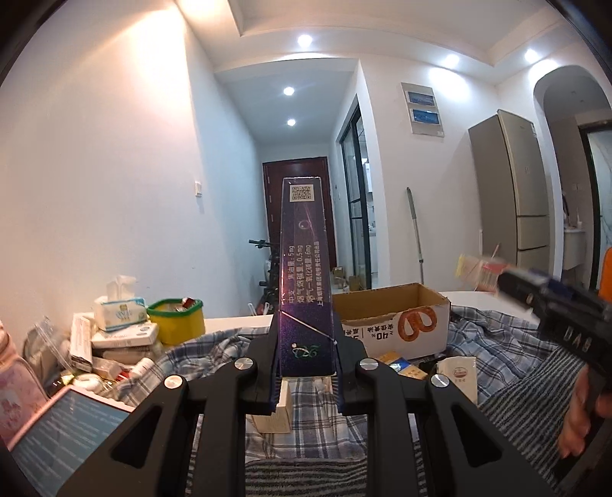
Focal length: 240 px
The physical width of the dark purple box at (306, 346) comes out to 0.021 m.
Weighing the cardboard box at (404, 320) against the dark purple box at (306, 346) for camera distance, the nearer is the dark purple box.
